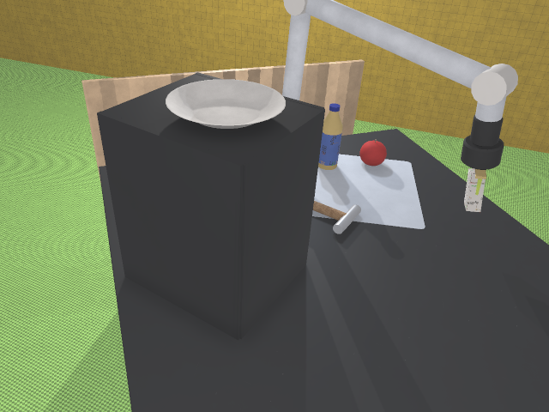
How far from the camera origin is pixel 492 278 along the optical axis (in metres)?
1.064

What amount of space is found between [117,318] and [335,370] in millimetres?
1463

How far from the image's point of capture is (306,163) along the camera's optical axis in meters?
0.865

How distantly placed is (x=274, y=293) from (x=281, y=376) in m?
0.180

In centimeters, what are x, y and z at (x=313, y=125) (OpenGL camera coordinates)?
(6.9, 14.2, -83.3)

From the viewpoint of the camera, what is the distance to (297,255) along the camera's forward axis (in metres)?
0.992

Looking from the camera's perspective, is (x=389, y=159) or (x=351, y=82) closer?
(x=389, y=159)

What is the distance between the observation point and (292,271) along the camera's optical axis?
100.0cm

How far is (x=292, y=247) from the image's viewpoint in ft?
3.116

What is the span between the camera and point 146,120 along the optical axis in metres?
0.775

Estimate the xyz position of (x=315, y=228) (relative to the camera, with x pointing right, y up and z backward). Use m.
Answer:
(0.102, -0.057, -1.180)

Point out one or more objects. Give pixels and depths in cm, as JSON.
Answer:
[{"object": "bottle", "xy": [330, 139], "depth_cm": 136.7}, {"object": "plate", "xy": [226, 103], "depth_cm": 84.2}, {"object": "box", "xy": [471, 190], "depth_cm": 106.1}]

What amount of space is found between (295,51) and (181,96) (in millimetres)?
502

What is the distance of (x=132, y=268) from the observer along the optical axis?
96.8 centimetres

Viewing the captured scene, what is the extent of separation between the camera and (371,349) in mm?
881

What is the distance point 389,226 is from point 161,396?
0.696 m

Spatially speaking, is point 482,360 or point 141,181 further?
point 482,360

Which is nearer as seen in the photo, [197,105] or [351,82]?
[197,105]
